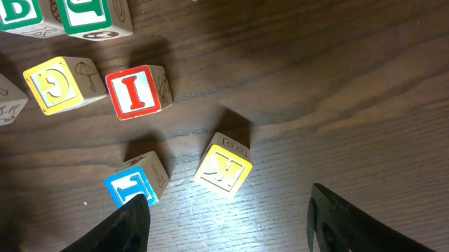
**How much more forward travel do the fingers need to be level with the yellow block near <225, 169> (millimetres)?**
54

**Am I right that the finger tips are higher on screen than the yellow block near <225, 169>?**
no

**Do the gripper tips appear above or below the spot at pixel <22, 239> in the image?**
above

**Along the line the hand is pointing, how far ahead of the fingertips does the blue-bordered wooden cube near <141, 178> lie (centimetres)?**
5.4

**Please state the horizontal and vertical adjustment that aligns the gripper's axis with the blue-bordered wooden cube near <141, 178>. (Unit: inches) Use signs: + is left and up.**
[+2.2, -1.0]

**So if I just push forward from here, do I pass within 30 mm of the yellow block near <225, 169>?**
yes

